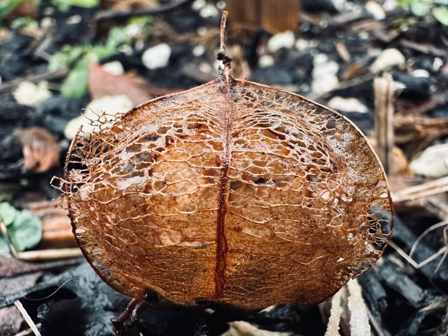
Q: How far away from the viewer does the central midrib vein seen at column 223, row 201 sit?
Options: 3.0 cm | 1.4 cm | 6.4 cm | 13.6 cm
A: 6.4 cm
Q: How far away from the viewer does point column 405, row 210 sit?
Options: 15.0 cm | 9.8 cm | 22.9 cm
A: 9.8 cm
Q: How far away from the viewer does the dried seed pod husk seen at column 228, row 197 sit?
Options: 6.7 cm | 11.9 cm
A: 6.7 cm
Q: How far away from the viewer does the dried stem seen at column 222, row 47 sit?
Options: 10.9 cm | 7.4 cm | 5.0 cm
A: 7.4 cm
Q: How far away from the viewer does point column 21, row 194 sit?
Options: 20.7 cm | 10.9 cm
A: 10.9 cm
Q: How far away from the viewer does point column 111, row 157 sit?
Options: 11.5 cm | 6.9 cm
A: 6.9 cm
